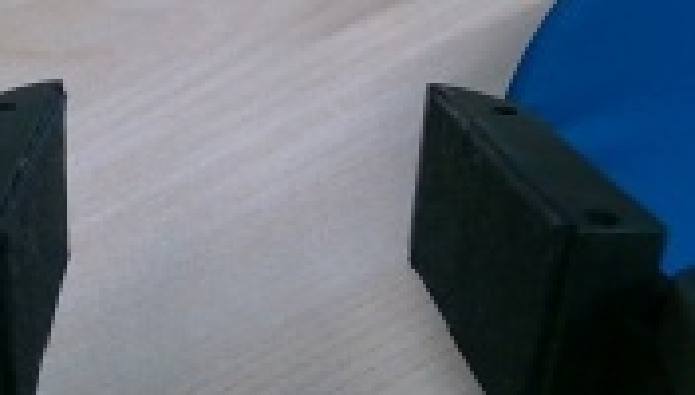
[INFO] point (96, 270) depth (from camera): 15.6 cm.
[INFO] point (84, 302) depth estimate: 15.3 cm.
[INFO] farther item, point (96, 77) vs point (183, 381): Point (96, 77).
